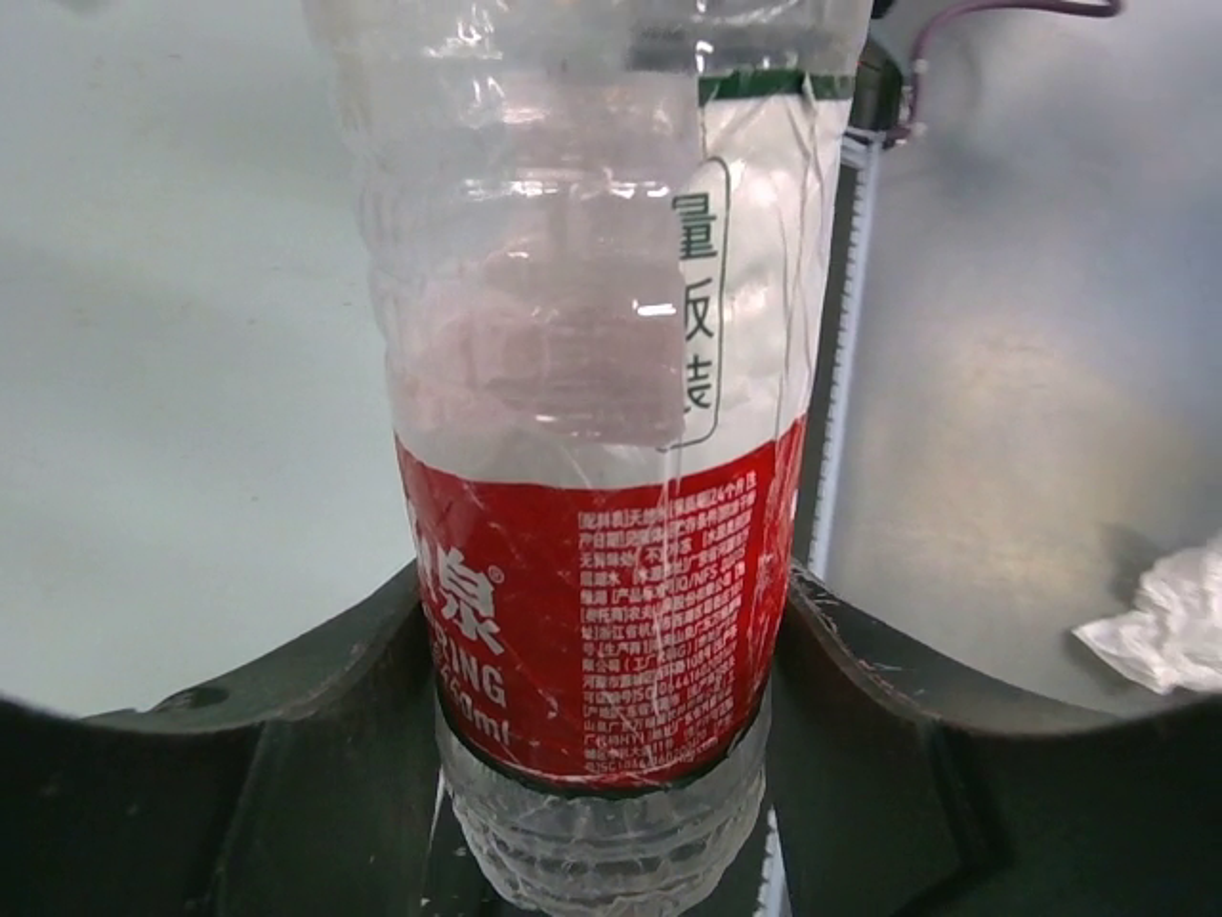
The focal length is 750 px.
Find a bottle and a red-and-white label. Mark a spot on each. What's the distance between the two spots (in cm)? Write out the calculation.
Bottle: at (596, 176), depth ≈ 7.0 cm
Red-and-white label: at (604, 621), depth ≈ 8.6 cm
Difference across the image ≈ 4.5 cm
Depth difference = 8.6 - 7.0 = 1.6 cm
Distance = √(difference across the image² + depth difference²) = √(4.5² + 1.6²) = 4.8 cm
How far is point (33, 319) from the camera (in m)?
0.31
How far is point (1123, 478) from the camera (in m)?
0.46
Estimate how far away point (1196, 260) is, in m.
0.53
